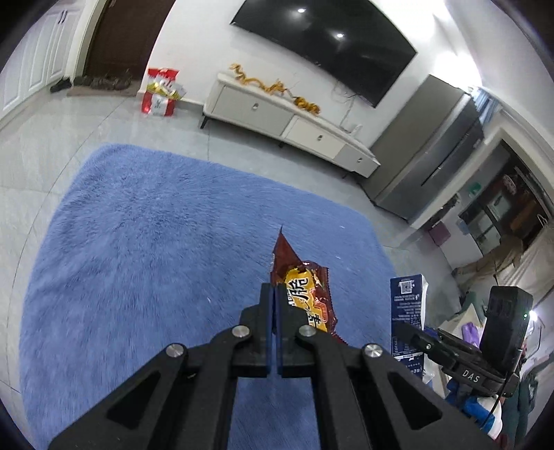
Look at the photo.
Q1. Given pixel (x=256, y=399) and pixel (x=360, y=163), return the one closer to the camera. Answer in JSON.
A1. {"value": "pixel (x=256, y=399)"}

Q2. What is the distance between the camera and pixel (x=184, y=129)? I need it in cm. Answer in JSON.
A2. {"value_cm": 126}

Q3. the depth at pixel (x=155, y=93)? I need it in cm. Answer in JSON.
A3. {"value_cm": 110}

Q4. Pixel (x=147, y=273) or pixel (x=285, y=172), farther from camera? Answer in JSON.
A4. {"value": "pixel (x=285, y=172)"}

